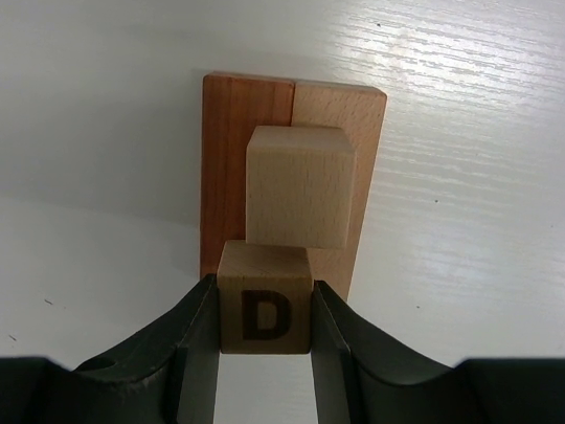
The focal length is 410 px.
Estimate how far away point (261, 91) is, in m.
0.133
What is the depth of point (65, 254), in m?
0.179
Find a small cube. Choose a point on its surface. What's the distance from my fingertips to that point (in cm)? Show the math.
Where the fingertips would meet: at (263, 288), depth ~ 14.9 cm
Small cube: at (299, 183), depth ~ 11.4 cm
Ahead = object depth - fingertip depth = 11.4 - 14.9 = -3.5 cm
Right of the fingertips ~ 1.1 cm
Down from the fingertips ~ -3.4 cm
Straight-line distance = sqrt(ahead**2 + right**2 + down**2) = sqrt((-3.5)**2 + 1.1**2 + (-3.4)**2) = 5.0 cm
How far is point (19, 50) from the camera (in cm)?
14.5
